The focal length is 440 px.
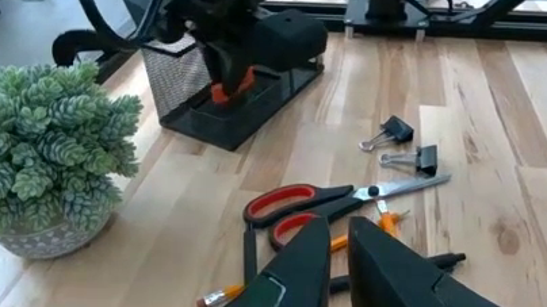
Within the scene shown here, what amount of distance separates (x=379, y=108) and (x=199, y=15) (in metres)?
0.229

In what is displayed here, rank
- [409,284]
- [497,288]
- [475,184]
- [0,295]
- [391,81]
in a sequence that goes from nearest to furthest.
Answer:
[409,284], [497,288], [0,295], [475,184], [391,81]

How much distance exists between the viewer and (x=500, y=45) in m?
0.618

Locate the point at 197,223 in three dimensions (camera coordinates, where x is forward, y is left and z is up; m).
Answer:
(0.379, 0.064, -0.060)

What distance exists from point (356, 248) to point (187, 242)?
0.292 meters

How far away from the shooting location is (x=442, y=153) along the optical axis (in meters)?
0.433

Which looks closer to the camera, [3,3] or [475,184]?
[475,184]

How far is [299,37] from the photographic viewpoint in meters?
0.388

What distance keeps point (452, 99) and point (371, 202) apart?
209 mm

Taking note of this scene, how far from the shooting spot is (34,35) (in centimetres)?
290.0

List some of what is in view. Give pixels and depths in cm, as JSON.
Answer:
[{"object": "short orange pen-like stick", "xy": [225, 91], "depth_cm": 48.6}]

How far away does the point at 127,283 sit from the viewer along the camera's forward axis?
335 millimetres

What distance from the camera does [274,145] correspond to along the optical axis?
1.513 ft

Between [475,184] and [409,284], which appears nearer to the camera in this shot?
[409,284]

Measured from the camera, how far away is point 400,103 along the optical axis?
51.2 centimetres

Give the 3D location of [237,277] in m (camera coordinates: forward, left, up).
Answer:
(0.331, 0.027, -0.094)

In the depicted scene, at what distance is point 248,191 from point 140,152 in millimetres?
133

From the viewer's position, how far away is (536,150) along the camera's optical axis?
42.7 cm
